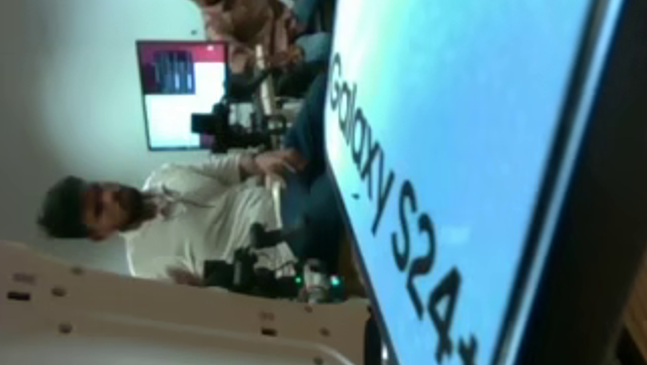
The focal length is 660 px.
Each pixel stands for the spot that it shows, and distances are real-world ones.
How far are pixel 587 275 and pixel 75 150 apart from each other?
12.637 feet

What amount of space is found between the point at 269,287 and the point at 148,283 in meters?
1.60

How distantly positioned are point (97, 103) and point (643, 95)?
12.354ft

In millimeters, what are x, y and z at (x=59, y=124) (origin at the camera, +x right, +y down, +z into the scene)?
(-1370, -305, 3631)

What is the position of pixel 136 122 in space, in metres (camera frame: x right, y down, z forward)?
(-0.961, -0.313, 3.558)

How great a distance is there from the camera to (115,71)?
352.6 centimetres

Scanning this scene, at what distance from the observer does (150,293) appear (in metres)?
0.31

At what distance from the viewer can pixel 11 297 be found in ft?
0.93

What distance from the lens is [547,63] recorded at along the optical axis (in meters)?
0.04

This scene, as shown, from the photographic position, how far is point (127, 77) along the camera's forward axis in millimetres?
3509

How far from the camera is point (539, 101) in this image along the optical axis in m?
0.04

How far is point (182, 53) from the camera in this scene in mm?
3237

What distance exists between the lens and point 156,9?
11.278 ft

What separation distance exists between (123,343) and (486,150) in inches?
10.37

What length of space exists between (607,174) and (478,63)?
0.054ft

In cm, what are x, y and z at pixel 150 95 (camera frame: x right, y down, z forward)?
(-82.5, -41.9, 330.5)

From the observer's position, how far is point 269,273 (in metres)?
1.92

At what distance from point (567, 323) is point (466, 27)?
2.5 cm
